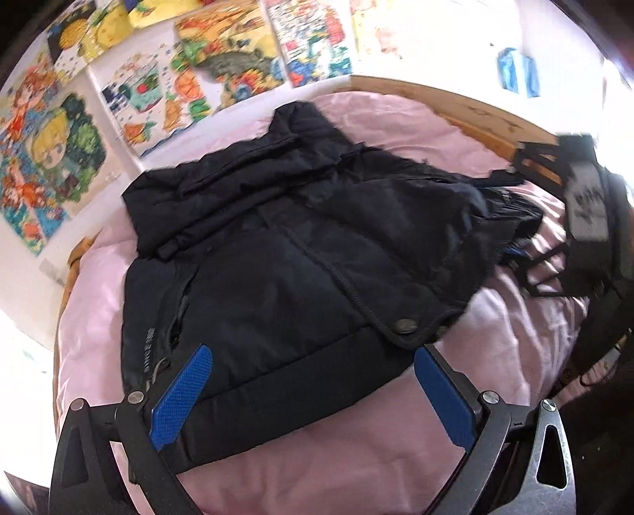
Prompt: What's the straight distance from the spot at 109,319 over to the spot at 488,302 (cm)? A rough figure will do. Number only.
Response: 46

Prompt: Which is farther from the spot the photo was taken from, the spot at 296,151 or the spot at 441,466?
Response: spot at 296,151

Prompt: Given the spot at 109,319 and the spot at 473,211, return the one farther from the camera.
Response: spot at 109,319

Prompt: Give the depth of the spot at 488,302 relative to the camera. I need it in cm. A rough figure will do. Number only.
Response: 18

